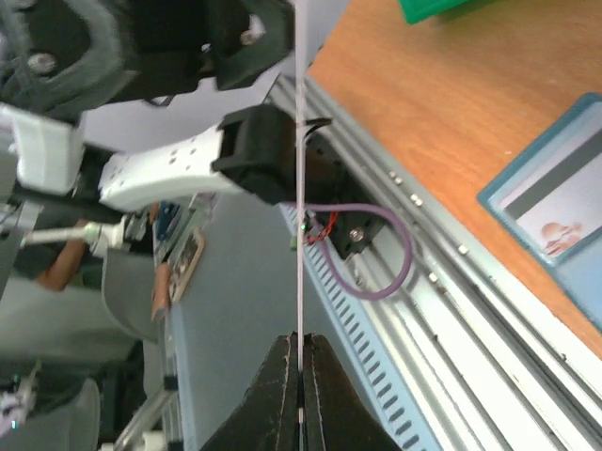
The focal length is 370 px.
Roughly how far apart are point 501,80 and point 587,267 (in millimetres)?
177

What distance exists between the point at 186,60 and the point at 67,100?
6.1 centimetres

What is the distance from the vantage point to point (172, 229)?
92.0cm

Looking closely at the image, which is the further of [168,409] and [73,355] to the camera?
[73,355]

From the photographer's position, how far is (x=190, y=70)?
0.178 metres

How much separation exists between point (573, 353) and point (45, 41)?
0.318 m

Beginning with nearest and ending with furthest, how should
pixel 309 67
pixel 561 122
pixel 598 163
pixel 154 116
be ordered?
pixel 598 163 → pixel 561 122 → pixel 309 67 → pixel 154 116

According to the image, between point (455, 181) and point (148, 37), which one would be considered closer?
point (148, 37)

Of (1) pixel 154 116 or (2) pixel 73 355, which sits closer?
(1) pixel 154 116

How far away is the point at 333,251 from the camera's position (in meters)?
0.422

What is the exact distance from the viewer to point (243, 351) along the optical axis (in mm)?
527

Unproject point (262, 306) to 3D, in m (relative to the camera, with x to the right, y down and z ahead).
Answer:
(-0.049, 0.117, 0.517)

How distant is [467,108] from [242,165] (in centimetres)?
21.3

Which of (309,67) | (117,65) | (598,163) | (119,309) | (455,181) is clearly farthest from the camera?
(119,309)

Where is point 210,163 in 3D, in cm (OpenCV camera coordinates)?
(-8.8, -5.9, 36.8)

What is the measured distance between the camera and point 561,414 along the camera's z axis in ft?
0.739

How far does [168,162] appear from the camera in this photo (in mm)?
404

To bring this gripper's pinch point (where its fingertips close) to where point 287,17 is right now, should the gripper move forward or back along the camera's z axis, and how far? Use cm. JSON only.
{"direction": "forward", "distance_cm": 2.9}

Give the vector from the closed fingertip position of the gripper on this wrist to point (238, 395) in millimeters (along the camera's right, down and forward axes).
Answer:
(-83, 203, 410)

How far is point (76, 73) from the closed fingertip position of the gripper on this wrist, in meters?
0.116

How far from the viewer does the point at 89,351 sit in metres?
3.098

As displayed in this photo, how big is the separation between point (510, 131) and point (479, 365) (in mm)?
185

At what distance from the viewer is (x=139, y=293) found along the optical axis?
2.967 ft

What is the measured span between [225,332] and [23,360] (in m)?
3.222

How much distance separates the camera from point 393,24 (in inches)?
17.78

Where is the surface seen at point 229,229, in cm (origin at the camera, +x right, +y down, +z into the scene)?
(-12.5, 1.2, 67.3)

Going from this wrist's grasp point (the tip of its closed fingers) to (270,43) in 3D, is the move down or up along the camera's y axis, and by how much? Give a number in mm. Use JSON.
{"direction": "up", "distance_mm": 99}
